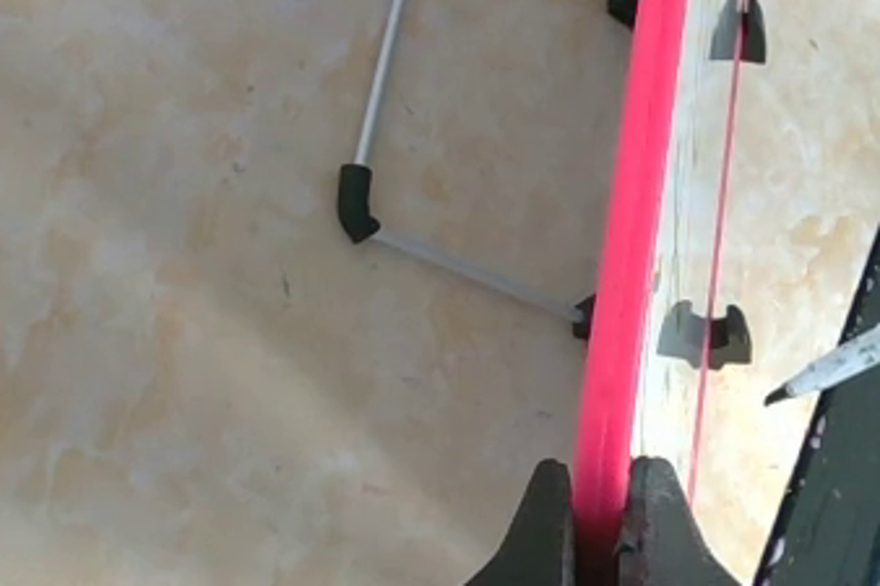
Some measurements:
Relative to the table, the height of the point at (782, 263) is 0.0 centimetres.
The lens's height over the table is 32.4 centimetres.
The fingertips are 21.1 centimetres off the table.
